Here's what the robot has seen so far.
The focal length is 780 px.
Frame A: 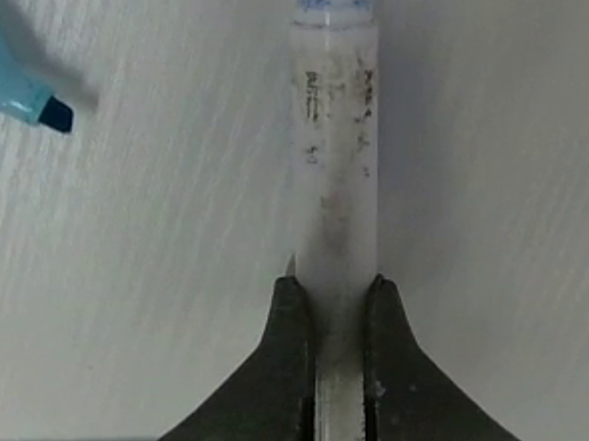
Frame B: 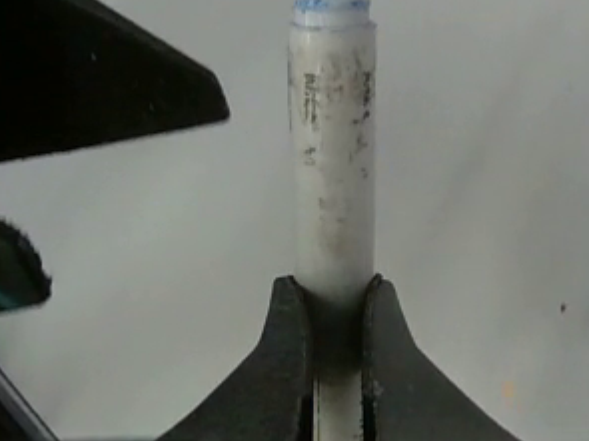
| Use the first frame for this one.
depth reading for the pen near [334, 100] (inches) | 4.9 |
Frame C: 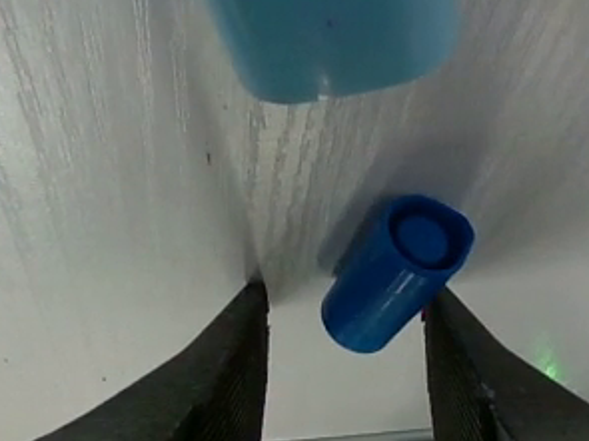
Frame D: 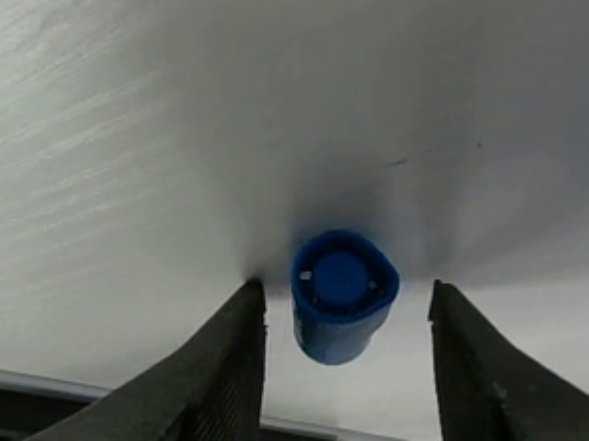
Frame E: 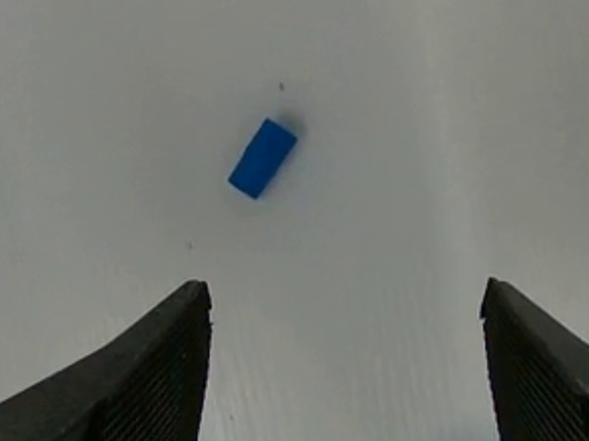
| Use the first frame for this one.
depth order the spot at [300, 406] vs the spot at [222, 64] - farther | spot at [222, 64] |
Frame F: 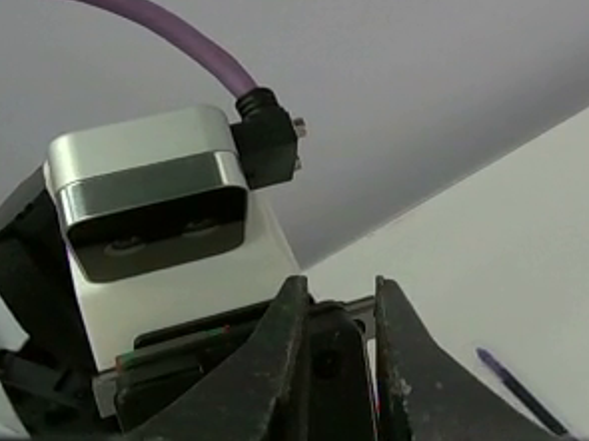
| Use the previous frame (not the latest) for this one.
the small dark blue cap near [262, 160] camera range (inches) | 12.5 |
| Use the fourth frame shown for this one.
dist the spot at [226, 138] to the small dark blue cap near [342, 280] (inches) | 1.6 |
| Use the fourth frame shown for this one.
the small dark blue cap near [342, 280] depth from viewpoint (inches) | 5.0 |
